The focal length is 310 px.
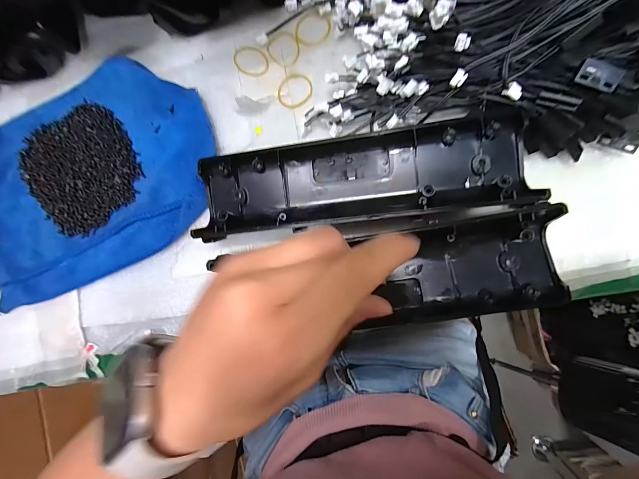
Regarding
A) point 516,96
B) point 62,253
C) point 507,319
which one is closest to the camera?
point 516,96

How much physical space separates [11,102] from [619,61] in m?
0.508

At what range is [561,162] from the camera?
234mm

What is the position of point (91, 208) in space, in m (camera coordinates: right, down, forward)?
(-0.204, -0.028, 0.279)

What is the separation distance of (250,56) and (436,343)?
39.6 centimetres

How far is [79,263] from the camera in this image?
0.285 meters

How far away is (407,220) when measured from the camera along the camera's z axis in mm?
225

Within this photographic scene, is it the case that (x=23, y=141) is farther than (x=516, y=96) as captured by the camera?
Yes

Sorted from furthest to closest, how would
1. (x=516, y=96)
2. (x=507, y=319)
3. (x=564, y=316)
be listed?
(x=507, y=319), (x=564, y=316), (x=516, y=96)

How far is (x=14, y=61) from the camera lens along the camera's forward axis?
28.0cm

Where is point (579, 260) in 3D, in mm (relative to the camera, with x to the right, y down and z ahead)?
(194, 16, 233)

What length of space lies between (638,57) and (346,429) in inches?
15.01

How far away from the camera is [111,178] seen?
0.922ft

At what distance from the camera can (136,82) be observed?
268 millimetres

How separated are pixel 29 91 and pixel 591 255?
51.9 centimetres

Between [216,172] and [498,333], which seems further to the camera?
[498,333]

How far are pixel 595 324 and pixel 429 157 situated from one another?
2.681 feet

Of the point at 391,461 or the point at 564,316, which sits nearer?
the point at 391,461

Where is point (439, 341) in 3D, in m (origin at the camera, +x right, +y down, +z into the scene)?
(0.160, 0.137, 0.417)

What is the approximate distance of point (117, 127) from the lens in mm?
282

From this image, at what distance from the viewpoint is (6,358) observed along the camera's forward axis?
0.297 m

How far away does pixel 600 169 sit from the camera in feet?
0.758

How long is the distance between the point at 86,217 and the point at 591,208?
1.360 ft
